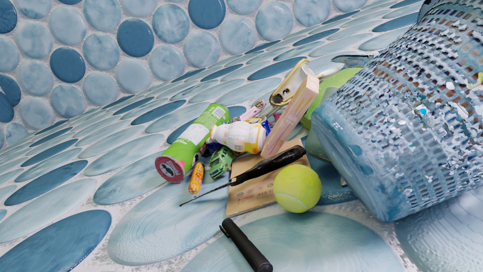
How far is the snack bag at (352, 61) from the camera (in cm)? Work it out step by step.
Edge pixels: (331, 59), (372, 59)
Actual size parallel to the image plane ≈ 10.1 cm
Apparent size = 372 − 331 = 41 px
Focal length ≈ 350 px
Depth = focal length × actual size ÷ apparent size = 350 × 10.1 ÷ 41 = 86.2 cm
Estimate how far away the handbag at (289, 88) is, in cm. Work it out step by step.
Edge pixels: (309, 61), (257, 116)
Actual size parallel to the image plane ≈ 18.1 cm
Apparent size = √((309 − 257)² + (116 − 61)²) = 76 px
Depth = focal length × actual size ÷ apparent size = 350 × 18.1 ÷ 76 = 83.4 cm
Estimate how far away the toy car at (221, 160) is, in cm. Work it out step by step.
Edge pixels: (225, 146), (213, 179)
Actual size parallel to the image plane ≈ 7.1 cm
Apparent size = √((225 − 213)² + (179 − 146)²) = 35 px
Depth = focal length × actual size ÷ apparent size = 350 × 7.1 ÷ 35 = 71.0 cm
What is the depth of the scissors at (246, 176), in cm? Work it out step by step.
Edge pixels: (179, 204), (304, 149)
Actual size parallel to the image plane ≈ 21.7 cm
Apparent size = √((304 − 179)² + (204 − 149)²) = 137 px
Depth = focal length × actual size ÷ apparent size = 350 × 21.7 ÷ 137 = 55.4 cm
